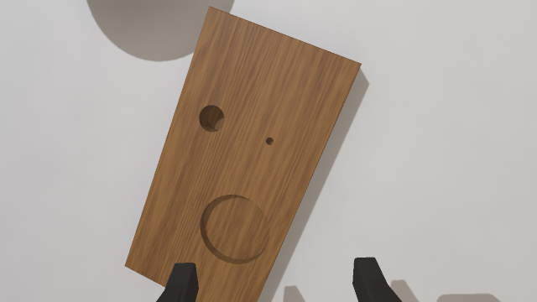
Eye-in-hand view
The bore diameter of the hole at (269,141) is 5 millimetres.
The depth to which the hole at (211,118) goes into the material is 16 millimetres.
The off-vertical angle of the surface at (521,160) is 90°.
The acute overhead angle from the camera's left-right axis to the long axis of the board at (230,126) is 68°.
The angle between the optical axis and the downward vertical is 15°.
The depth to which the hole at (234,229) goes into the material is 7 millimetres.
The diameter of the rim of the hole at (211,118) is 18 millimetres.
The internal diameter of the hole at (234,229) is 49 millimetres.
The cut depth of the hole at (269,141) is 5 millimetres.
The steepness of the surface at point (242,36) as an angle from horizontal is 0°.
